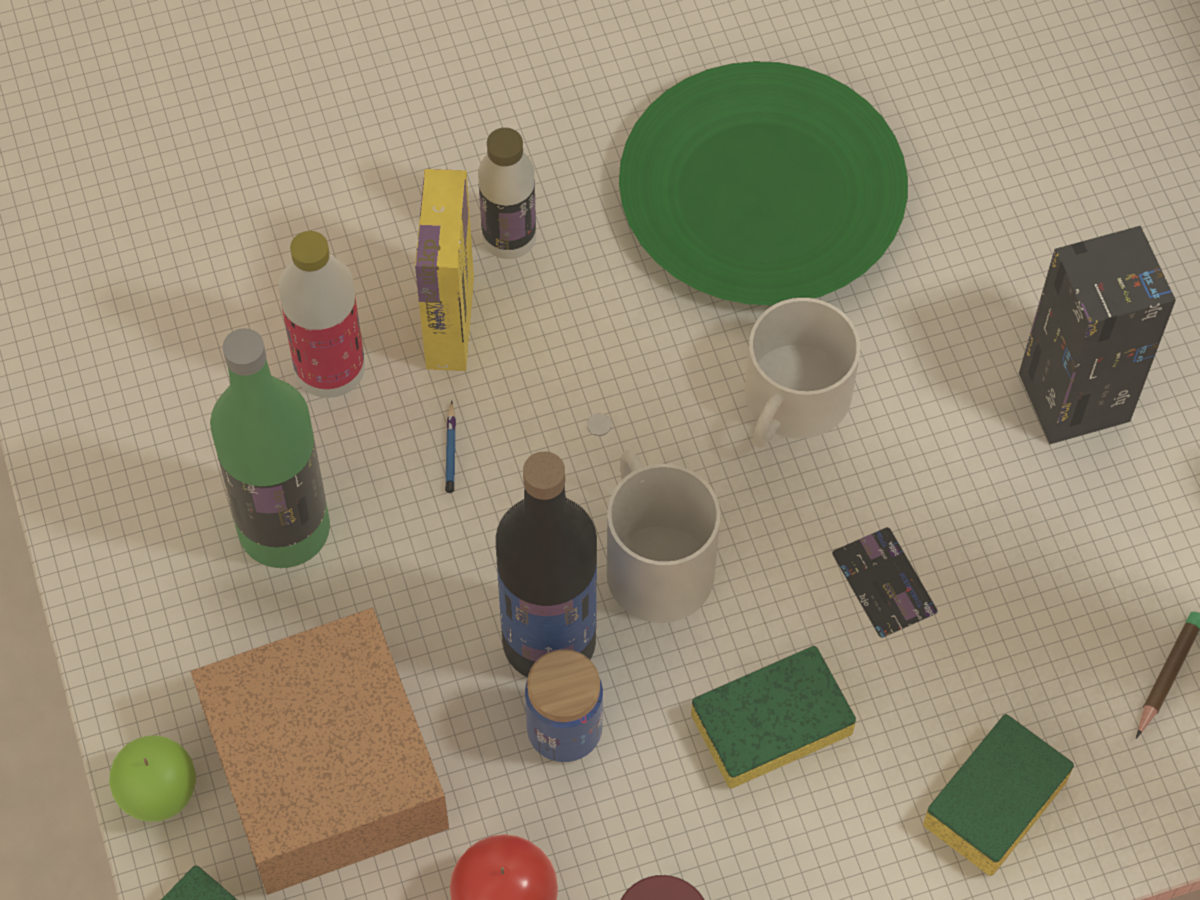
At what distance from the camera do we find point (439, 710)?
2.189 metres

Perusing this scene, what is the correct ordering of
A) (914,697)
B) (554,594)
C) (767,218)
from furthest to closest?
(767,218), (914,697), (554,594)

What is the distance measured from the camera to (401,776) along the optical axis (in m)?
2.082

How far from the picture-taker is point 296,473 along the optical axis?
2.116 metres

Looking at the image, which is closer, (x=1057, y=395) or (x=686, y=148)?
(x=1057, y=395)

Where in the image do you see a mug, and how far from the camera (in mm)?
[800, 369], 2328 mm

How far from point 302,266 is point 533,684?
14.83 inches

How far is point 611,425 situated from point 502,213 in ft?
0.660

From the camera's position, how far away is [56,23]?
98.20 inches

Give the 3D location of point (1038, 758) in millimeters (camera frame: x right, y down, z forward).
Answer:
(340, 239, 2131)

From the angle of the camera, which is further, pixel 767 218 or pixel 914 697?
pixel 767 218

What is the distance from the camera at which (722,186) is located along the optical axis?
2.412 m

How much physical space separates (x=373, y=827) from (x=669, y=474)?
14.27 inches

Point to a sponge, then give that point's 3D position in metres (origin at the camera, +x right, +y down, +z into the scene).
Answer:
[998,794], at (0.307, 0.265, 2.118)

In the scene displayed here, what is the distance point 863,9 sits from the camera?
8.219ft

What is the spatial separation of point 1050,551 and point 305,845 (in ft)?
2.157

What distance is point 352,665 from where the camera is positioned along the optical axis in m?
2.123

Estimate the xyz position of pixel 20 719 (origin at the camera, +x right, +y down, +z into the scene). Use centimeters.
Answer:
(-62.8, 29.2, 298.0)

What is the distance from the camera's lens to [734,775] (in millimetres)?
2133
